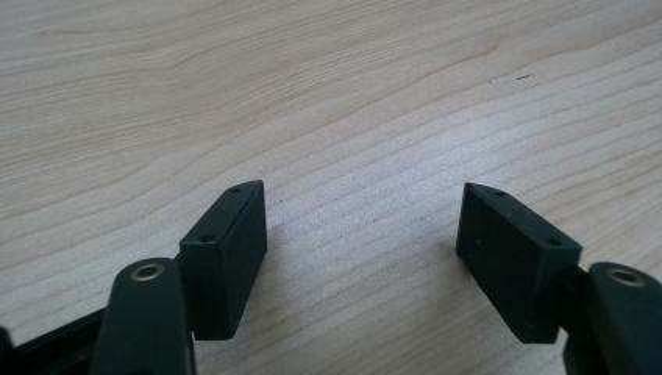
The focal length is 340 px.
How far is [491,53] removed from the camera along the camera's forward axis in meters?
0.155

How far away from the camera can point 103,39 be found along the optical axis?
6.21 inches

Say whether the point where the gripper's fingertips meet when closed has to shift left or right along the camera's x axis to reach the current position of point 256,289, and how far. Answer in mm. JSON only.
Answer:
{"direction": "left", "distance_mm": 33}

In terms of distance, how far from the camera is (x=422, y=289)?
10.4 centimetres

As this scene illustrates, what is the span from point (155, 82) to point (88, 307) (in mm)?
93

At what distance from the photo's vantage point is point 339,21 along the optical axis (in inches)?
6.53

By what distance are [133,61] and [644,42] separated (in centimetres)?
23.8

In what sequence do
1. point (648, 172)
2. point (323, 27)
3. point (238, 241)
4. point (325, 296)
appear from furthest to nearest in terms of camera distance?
1. point (323, 27)
2. point (648, 172)
3. point (325, 296)
4. point (238, 241)

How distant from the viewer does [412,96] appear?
142 millimetres

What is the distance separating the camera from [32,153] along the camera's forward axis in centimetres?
12.6

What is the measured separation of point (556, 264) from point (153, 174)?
12.4cm

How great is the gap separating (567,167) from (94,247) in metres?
0.169

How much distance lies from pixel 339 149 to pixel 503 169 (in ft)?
0.202

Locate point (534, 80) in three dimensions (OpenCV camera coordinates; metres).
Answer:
(0.090, -0.047, 0.147)

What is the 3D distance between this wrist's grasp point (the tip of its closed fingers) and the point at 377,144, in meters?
0.030

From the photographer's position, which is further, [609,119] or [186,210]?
[609,119]

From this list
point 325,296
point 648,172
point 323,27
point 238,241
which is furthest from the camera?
point 323,27

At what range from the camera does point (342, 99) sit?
0.141 meters

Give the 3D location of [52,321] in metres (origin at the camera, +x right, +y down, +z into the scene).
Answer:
(-0.082, 0.040, 0.099)

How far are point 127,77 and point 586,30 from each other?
216 mm

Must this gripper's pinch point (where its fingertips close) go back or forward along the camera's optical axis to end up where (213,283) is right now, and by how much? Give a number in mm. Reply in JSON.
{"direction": "back", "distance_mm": 45}

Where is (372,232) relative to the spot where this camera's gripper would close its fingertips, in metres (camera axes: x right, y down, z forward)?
(0.004, 0.008, 0.001)

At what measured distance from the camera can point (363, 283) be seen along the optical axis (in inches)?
4.13

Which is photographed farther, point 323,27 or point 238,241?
point 323,27

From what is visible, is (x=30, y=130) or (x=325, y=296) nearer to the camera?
(x=325, y=296)

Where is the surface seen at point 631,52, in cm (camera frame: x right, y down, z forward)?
(14.1, -6.3, 15.6)

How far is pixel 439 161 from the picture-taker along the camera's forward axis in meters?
0.127
